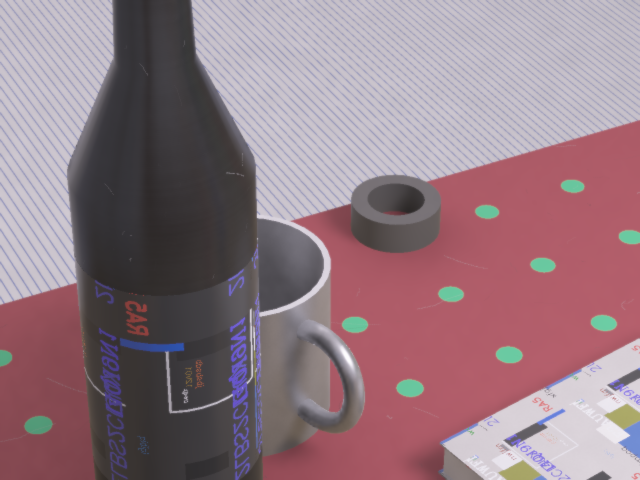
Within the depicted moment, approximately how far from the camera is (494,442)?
85.2cm

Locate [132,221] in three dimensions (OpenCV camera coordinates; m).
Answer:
(-0.072, -0.007, 0.707)

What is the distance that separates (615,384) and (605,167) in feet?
0.741

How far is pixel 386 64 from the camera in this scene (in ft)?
9.545

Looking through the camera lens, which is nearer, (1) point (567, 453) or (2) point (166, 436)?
(2) point (166, 436)

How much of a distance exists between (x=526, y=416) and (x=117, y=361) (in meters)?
0.217

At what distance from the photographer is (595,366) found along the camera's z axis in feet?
2.946

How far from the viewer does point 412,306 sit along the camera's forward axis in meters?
0.969

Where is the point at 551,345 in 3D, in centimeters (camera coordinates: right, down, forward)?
(11.9, 5.4, 94.2)

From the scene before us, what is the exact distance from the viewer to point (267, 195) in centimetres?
260.1

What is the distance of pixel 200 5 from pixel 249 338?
2.353 meters

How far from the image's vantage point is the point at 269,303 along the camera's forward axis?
916 mm

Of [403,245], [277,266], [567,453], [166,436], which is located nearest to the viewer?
[166,436]

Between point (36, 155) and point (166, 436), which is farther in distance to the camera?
point (36, 155)

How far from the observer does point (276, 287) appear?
909 millimetres

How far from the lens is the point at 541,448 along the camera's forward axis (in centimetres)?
84.9

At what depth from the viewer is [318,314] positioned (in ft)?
2.782

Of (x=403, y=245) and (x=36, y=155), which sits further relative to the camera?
(x=36, y=155)

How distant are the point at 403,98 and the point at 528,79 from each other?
0.207m

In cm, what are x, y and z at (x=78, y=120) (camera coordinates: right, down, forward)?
(-36.5, -18.1, 276.9)

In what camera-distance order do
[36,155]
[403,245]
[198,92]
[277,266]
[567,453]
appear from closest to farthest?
1. [198,92]
2. [567,453]
3. [277,266]
4. [403,245]
5. [36,155]

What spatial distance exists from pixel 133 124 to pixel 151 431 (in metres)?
0.142

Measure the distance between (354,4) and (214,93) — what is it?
2.387 metres
